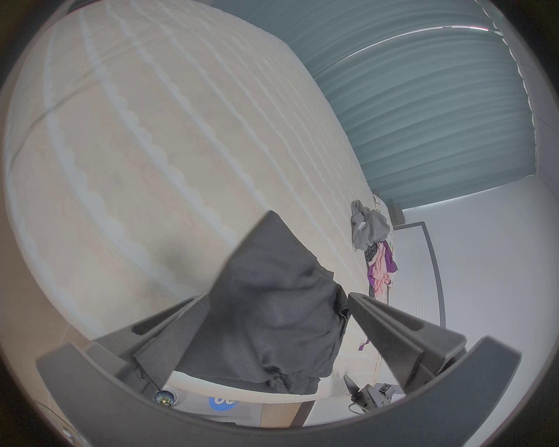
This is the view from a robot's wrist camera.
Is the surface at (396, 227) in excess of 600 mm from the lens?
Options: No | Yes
Yes
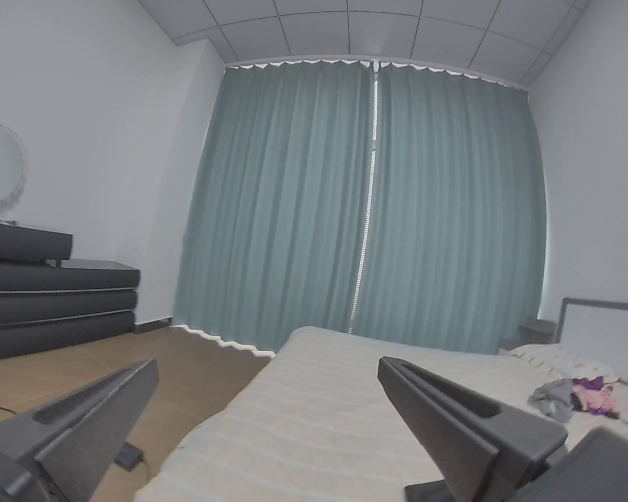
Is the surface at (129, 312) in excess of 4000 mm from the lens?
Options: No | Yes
No
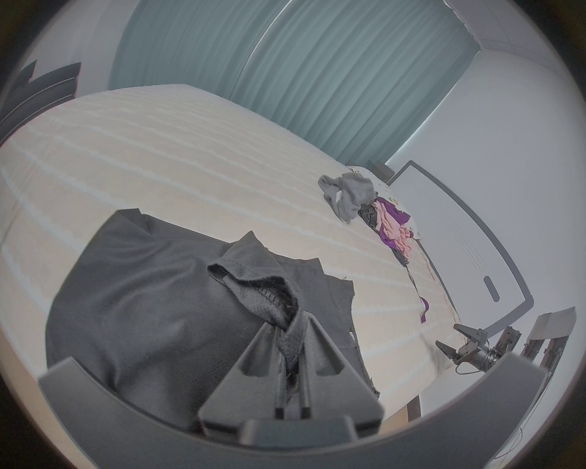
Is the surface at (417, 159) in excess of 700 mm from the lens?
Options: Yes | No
Yes
